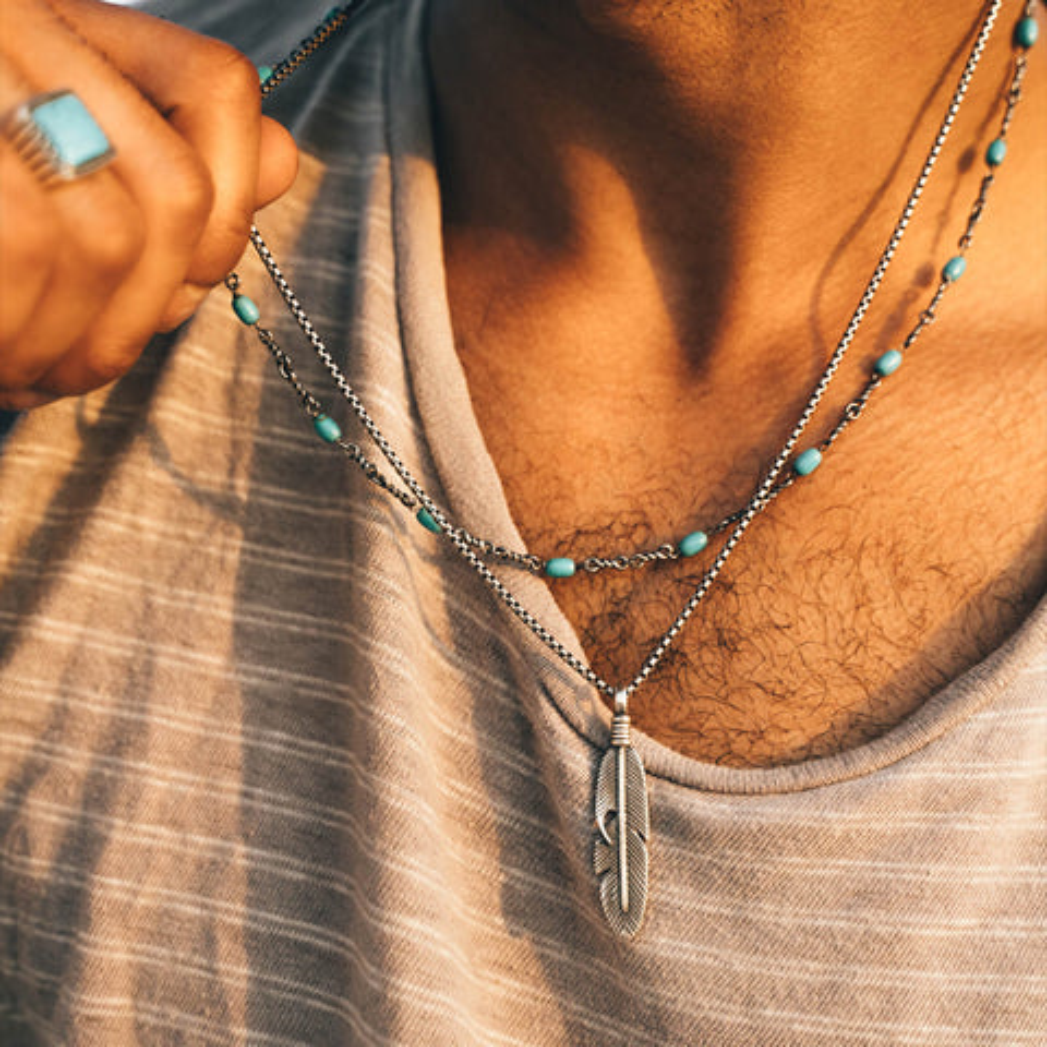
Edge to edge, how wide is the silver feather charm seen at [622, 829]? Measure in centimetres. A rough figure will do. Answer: 1 centimeter
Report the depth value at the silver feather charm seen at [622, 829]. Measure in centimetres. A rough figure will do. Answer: 29 centimeters
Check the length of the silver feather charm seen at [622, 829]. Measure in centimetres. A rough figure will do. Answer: 4 centimeters
